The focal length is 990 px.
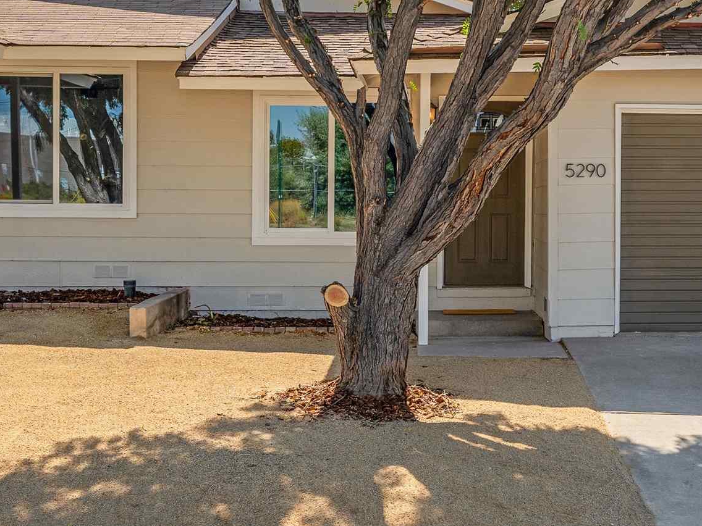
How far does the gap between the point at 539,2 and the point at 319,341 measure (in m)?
4.52

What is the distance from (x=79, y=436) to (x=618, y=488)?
11.5 ft

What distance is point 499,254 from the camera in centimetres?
1187

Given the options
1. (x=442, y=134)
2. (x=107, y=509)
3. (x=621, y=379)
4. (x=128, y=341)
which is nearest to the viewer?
(x=107, y=509)

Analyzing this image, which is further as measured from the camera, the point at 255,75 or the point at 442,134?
the point at 255,75

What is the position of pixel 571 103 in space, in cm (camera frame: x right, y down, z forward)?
(221, -160, 966)

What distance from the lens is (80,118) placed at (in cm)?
1185

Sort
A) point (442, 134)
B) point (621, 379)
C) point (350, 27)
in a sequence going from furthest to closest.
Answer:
point (350, 27) > point (621, 379) > point (442, 134)

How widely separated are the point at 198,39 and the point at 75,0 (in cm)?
376

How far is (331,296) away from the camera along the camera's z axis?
23.4 ft

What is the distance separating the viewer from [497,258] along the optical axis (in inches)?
467

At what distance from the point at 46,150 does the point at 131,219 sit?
1.27 m

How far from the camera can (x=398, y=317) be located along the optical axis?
7150 millimetres

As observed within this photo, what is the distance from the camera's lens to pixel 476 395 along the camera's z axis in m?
7.81

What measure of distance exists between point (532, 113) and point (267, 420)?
2796 millimetres

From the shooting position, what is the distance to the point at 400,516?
5.34 meters

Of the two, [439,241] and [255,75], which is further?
[255,75]

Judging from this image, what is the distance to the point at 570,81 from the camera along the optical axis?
6858mm

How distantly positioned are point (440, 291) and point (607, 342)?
2.55 m

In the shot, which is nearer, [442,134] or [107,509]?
[107,509]

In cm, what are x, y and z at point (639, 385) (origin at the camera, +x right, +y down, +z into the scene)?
(241, 102, 806)

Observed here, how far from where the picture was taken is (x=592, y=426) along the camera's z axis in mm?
6951

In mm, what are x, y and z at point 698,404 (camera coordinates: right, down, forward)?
(2716, 1106, 7511)
